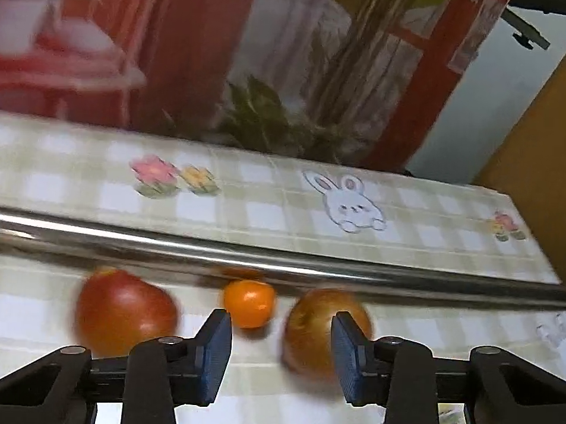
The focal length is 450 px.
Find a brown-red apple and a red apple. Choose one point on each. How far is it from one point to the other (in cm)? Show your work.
Brown-red apple: at (313, 337), depth ≈ 27.3 cm
Red apple: at (123, 313), depth ≈ 22.7 cm
Difference across the image ≈ 10.8 cm
Depth difference = 27.3 - 22.7 = 4.6 cm
Total distance = √(difference across the image² + depth difference²) = √(10.8² + 4.6²) = 11.7 cm
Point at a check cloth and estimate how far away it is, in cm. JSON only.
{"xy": [49, 182], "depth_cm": 33.1}
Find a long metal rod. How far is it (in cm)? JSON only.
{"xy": [228, 249], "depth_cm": 31.8}
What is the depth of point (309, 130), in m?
0.693
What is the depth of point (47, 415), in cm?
6.4
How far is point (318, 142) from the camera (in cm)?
71.4
